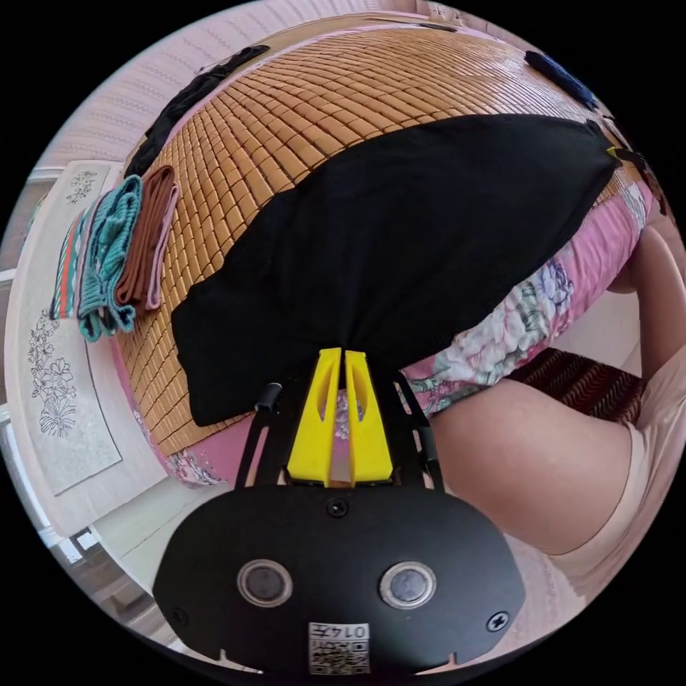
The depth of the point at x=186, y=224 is 10.4 inches.
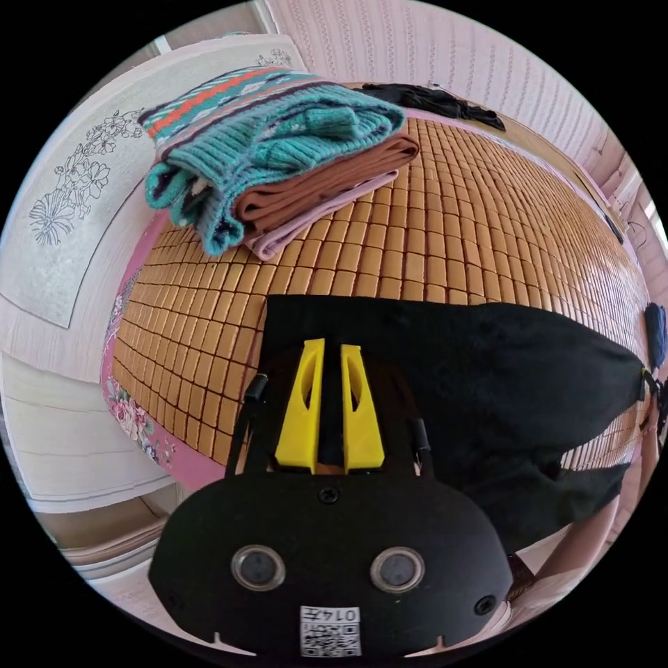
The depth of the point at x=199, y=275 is 10.4 inches.
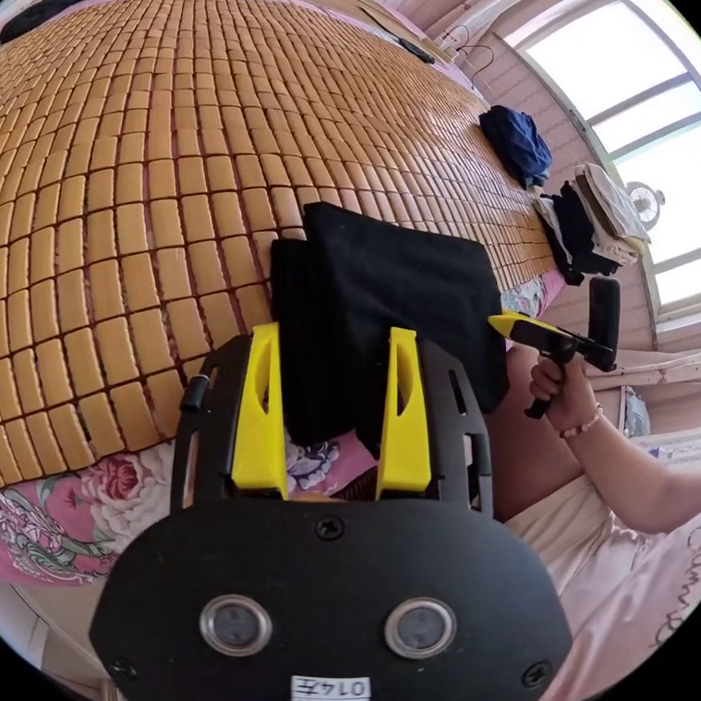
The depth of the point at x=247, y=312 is 7.5 inches.
